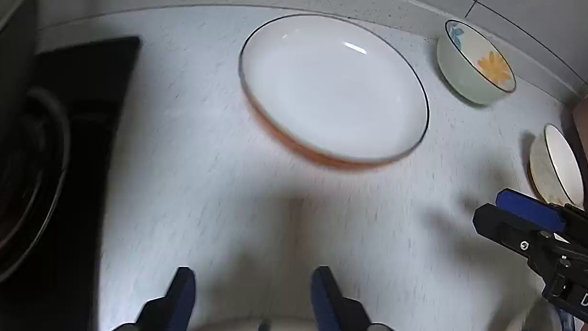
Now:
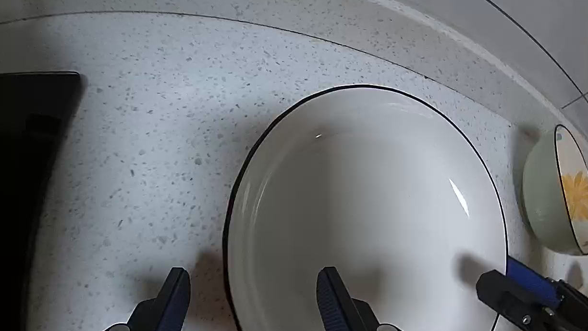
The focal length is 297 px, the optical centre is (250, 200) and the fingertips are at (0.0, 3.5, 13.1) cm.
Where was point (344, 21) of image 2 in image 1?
out of view
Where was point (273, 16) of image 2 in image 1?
out of view
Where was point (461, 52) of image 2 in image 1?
out of view
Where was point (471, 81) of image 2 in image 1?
[380, 12]
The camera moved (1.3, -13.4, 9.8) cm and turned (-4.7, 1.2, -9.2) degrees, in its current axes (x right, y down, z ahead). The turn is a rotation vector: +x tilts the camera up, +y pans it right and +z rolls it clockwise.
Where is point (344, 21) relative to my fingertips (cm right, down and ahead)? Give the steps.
Match in image 1: out of view, so can't triangulate
Depth by eye: about 16.9 cm
Right of the camera: about 6.4 cm
Down from the camera: about -12.2 cm
Offset = (right, down, depth) - fingertips = (6.4, -12.2, 16.9) - (0.0, 3.5, 13.1) = (6.4, -15.7, 3.8) cm
Between the fingers? no
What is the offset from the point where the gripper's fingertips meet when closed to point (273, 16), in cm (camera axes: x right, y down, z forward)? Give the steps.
Match in image 1: out of view, so can't triangulate
Depth by eye: about 17.4 cm
Right of the camera: about 1.5 cm
Down from the camera: about -12.5 cm
Offset = (right, down, depth) - fingertips = (1.5, -12.5, 17.4) - (0.0, 3.5, 13.1) = (1.5, -16.0, 4.3) cm
Between the fingers? no
